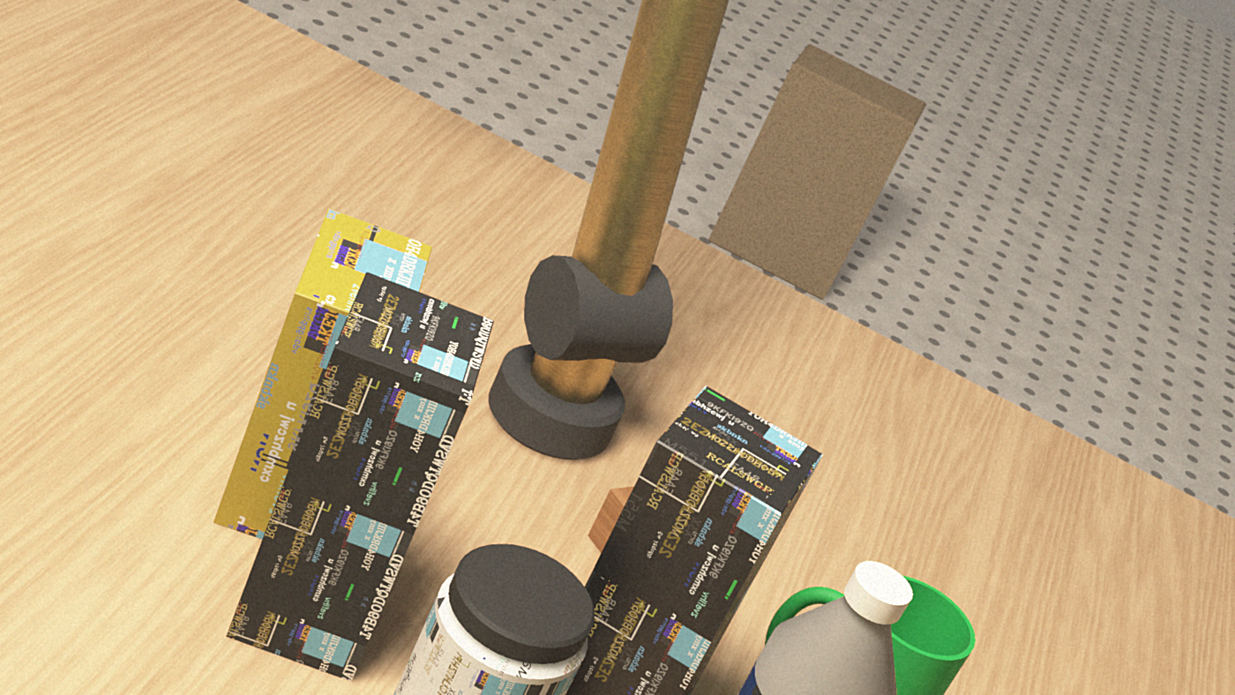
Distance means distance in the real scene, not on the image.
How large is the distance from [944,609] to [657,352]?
260 millimetres

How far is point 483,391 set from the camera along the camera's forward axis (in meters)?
1.280

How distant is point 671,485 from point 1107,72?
149.81 inches

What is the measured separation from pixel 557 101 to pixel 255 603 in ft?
7.548

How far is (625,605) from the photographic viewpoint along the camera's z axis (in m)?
0.976

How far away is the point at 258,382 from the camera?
1.193 meters

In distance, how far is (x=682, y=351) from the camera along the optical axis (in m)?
1.421

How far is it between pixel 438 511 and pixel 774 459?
10.73 inches

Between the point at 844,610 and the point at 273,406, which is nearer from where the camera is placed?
the point at 844,610

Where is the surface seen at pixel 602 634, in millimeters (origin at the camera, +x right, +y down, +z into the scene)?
(-8, 147, 989)

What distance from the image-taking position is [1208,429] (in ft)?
10.337

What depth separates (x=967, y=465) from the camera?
144.5cm

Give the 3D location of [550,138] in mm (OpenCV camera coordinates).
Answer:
(-108, -334, 3098)

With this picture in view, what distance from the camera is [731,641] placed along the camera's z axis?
3.811ft

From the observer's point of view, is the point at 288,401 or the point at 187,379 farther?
the point at 187,379

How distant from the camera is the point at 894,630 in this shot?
110.7 cm

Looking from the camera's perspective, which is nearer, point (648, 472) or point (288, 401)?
point (648, 472)
